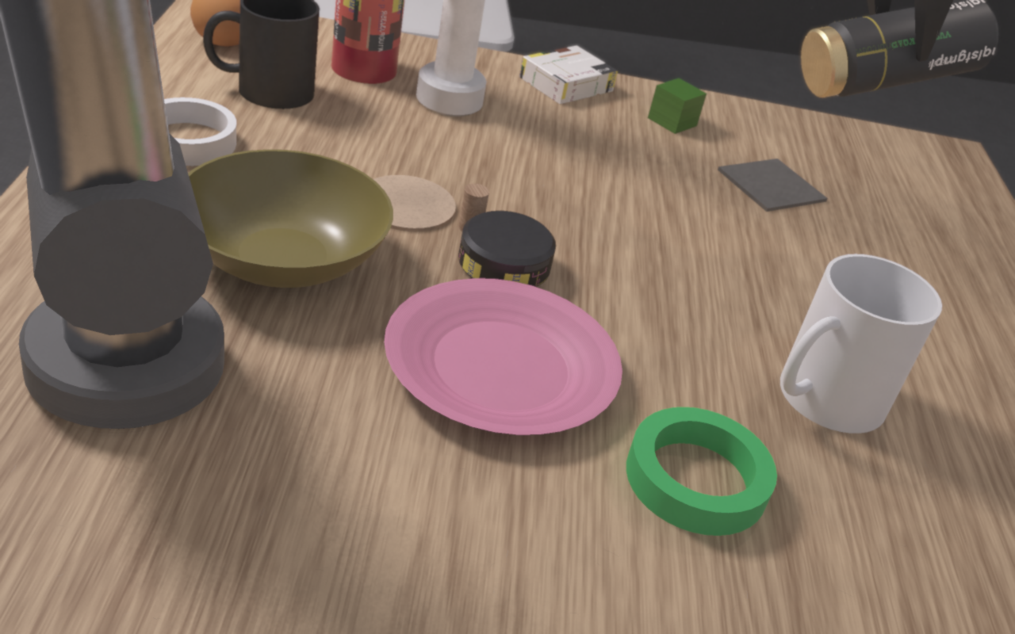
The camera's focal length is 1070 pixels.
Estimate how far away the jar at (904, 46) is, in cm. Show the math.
Real span ≈ 15.7 cm
Endpoints: (801, 66), (997, 28)
Span in the image = √((997 - 801)² + (66 - 28)²) = 200 px
Depth = focal length · real span / span in the image = 1070 · 15.7 / 200 = 84.0 cm
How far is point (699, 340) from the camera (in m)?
0.936
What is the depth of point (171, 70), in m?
1.164
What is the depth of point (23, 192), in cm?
94.1
